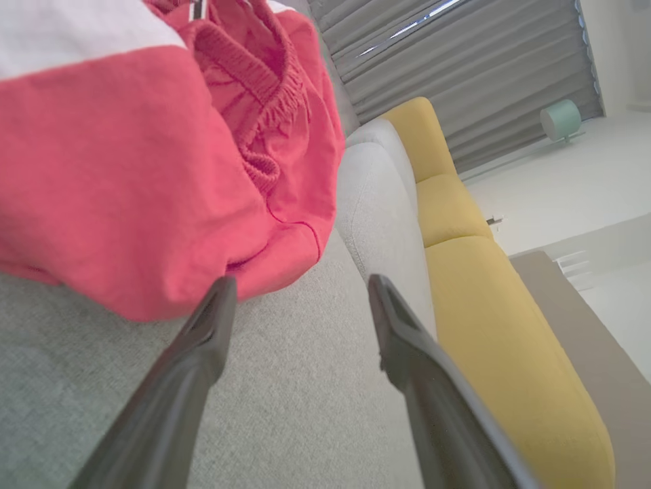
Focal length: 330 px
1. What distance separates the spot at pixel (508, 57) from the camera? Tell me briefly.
Around 315 centimetres.
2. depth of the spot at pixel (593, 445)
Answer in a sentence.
The depth is 71 centimetres.
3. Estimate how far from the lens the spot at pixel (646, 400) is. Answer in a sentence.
I'd estimate 98 centimetres.
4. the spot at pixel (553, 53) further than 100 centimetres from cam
Yes.
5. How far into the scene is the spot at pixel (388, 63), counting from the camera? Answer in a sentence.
The spot at pixel (388, 63) sits about 332 centimetres away.
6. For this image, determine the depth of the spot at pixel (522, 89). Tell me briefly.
323 centimetres or so.
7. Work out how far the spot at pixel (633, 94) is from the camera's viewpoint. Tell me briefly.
Approximately 307 centimetres.
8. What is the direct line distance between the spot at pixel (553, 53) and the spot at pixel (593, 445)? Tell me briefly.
Roughly 351 centimetres in a straight line.
